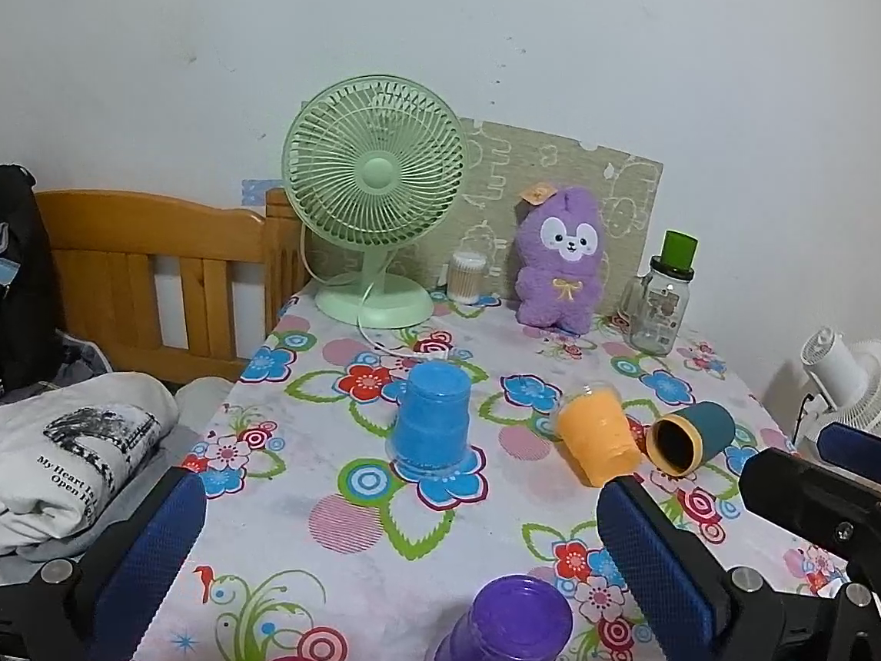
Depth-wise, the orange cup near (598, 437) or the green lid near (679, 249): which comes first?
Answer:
the orange cup
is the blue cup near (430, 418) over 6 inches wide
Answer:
no
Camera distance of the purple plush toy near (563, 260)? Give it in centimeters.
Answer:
66.1 centimeters
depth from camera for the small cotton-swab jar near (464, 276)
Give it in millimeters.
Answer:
740 millimeters
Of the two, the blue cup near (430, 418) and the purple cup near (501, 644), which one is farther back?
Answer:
the blue cup
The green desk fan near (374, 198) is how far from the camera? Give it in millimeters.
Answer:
524 millimeters
